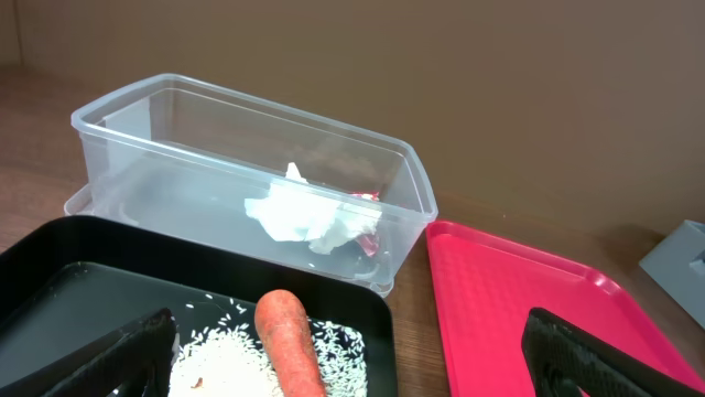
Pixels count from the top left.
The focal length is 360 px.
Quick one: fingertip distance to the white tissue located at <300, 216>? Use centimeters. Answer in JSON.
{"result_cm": 23.3}
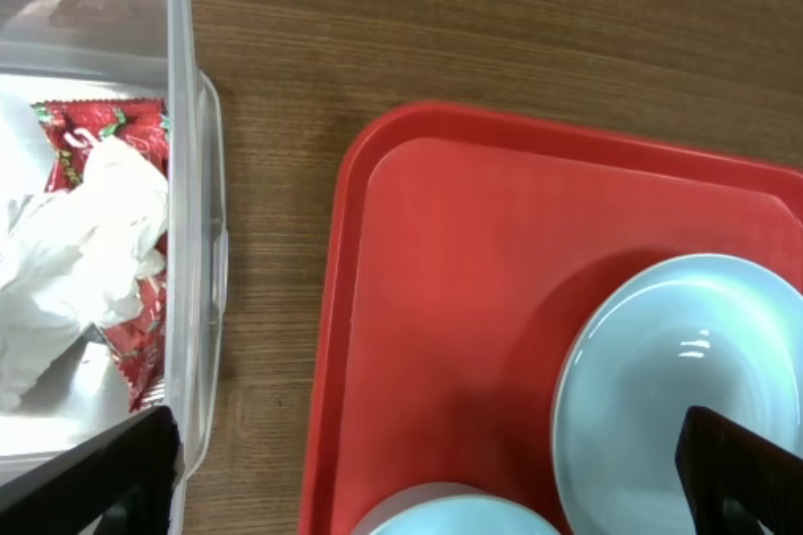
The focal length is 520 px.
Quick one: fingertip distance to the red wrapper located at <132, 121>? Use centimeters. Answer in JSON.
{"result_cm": 18.6}
